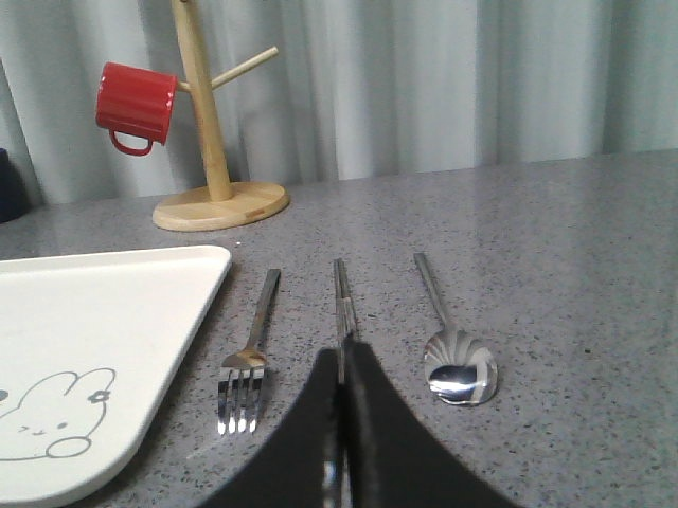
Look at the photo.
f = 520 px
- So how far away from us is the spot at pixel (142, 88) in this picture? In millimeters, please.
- About 497 mm.
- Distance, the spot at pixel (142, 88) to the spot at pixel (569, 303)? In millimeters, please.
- Around 413 mm.
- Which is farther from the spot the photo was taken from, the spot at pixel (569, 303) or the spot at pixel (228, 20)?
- The more distant is the spot at pixel (228, 20).
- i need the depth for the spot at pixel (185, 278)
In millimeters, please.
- Somewhere near 420 mm.
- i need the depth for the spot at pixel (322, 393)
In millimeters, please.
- 91 mm from the camera.
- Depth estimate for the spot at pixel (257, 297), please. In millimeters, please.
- That's 381 mm.
